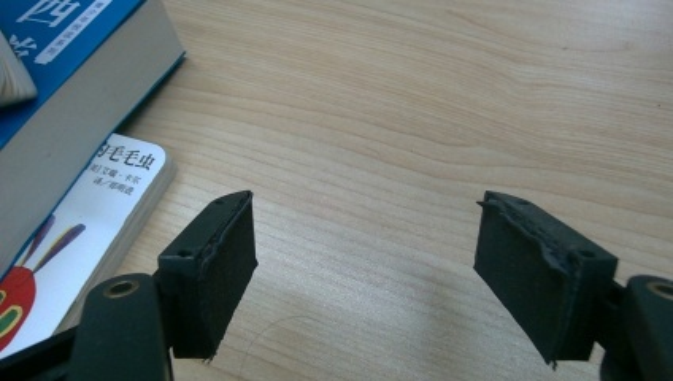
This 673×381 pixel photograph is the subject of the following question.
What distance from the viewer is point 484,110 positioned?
0.546 feet

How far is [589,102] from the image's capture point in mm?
165

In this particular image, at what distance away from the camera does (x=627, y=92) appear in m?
0.166

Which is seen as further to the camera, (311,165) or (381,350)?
(311,165)

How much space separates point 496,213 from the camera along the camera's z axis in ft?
0.281

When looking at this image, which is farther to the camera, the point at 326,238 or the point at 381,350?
the point at 326,238

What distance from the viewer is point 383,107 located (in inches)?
6.75

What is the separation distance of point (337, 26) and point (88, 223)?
0.164m

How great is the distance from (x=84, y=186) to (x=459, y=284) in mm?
158

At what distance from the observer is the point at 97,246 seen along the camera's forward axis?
0.434ft

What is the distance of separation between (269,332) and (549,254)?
0.096 m

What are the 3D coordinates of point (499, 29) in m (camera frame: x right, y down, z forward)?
(0.093, -0.091, 0.194)

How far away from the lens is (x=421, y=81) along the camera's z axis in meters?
0.178

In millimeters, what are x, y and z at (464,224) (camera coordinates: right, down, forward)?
(52, 14, 139)

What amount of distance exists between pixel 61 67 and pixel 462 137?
170 mm

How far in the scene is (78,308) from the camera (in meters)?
0.125

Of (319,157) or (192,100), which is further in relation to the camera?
(192,100)
